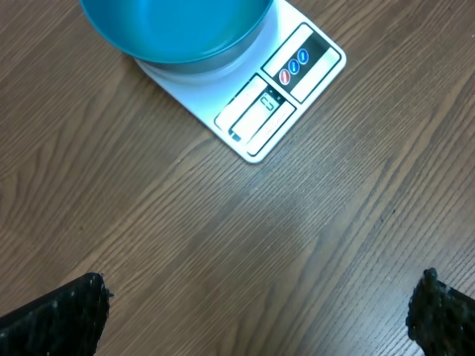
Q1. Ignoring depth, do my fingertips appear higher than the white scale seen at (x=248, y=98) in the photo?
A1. No.

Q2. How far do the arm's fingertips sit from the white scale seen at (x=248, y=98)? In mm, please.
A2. My estimate: 257 mm.

